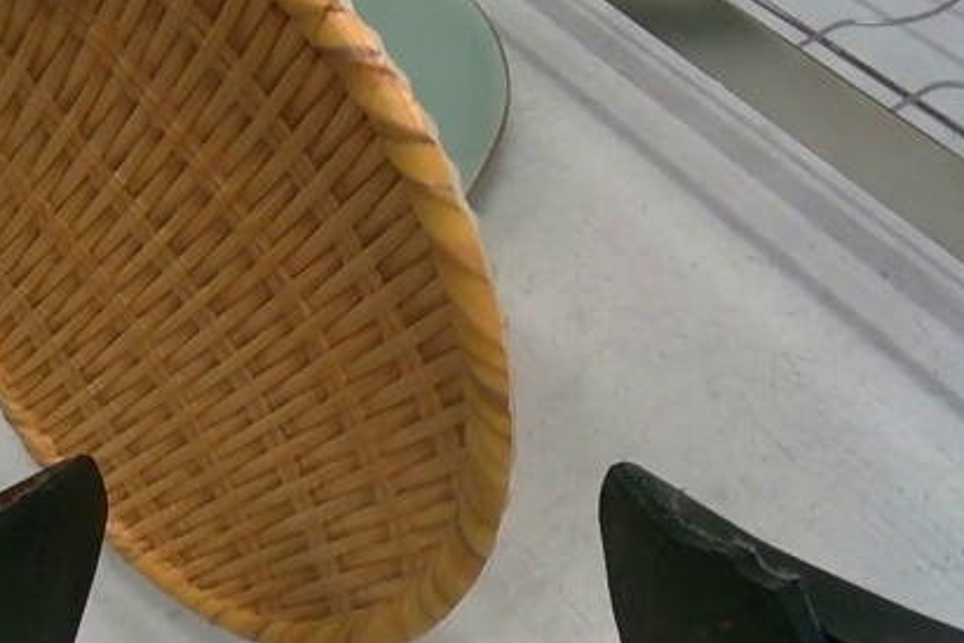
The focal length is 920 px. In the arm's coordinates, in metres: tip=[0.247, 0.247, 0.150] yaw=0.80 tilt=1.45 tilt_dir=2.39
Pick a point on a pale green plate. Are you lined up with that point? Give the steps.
Pale green plate: at (437, 34)
Going straight down, the gripper lands at: (384, 589)
Offset right in the picture ≈ 0.012 m
Offset up in the picture ≈ 0.250 m
Picture right, in the arm's axes = (cos(yaw), sin(yaw)) = (cos(0.80), sin(0.80)) = (0.697, 0.717)
Picture up, in the arm's axes = (-sin(yaw), cos(yaw)) = (-0.717, 0.697)
Move = offset right × picture right + offset up × picture up = 0.012 × (0.697, 0.717) + 0.250 × (-0.717, 0.697) = (-0.171, 0.183) m
New position = tip + move = (0.247, 0.247) + (-0.171, 0.183) = (0.076, 0.430) m
Distance to move = √((-0.171)² + 0.183²) = 0.250 m
Lined up (within 0.02 m)? 0.250 ≥ 0.02, so no
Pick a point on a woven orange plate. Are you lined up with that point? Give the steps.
Woven orange plate: at (195, 226)
Going straight down, the gripper lands at: (384, 589)
Offset right in the picture ≈ -0.033 m
Offset up in the picture ≈ 0.060 m
Picture right, in the arm's axes = (cos(yaw), sin(yaw)) = (cos(0.80), sin(0.80)) = (0.697, 0.717)
Picture up, in the arm's axes = (-sin(yaw), cos(yaw)) = (-0.717, 0.697)
Move = offset right × picture right + offset up × picture up = -0.033 × (0.697, 0.717) + 0.060 × (-0.717, 0.697) = (-0.066, 0.018) m
New position = tip + move = (0.247, 0.247) + (-0.066, 0.018) = (0.181, 0.265) m
Distance to move = √((-0.066)² + 0.018²) = 0.068 m
Lined up (within 0.02 m)? 0.068 ≥ 0.02, so no
